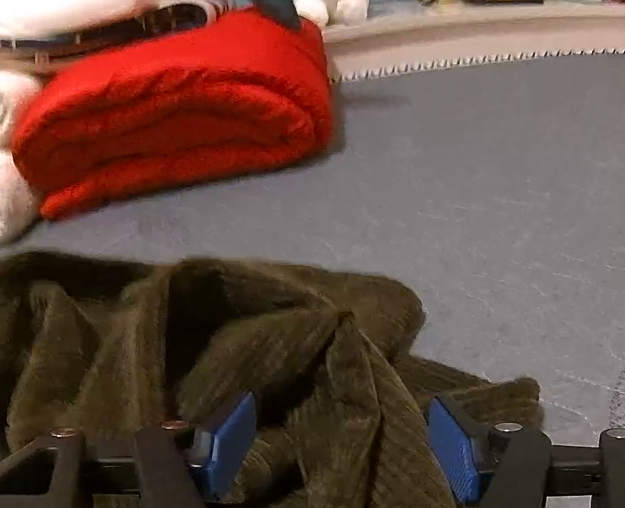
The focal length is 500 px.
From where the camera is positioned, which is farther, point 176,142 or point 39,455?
point 176,142

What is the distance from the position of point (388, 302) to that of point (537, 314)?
0.443 feet

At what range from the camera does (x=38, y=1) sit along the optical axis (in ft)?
2.793

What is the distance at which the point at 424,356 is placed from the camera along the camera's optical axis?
15.81 inches

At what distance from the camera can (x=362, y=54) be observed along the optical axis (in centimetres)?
128.4

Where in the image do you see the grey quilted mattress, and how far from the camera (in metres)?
(583, 210), 0.528 metres

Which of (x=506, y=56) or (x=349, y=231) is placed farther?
(x=506, y=56)

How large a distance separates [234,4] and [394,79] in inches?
18.41

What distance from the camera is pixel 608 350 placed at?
34.4 cm

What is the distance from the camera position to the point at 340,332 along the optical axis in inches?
12.02

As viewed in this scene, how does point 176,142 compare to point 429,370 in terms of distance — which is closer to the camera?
point 429,370

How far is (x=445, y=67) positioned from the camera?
123.6 centimetres

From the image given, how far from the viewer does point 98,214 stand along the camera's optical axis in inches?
35.82

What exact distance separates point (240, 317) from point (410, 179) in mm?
433

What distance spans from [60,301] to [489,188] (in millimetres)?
516

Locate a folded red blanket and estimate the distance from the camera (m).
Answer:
(187, 117), 0.804 m

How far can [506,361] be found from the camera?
1.214 ft

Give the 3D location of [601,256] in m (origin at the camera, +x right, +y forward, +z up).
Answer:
(0.288, 0.447, 0.001)

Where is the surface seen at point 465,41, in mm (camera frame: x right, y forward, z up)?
(400, 1230, 577)
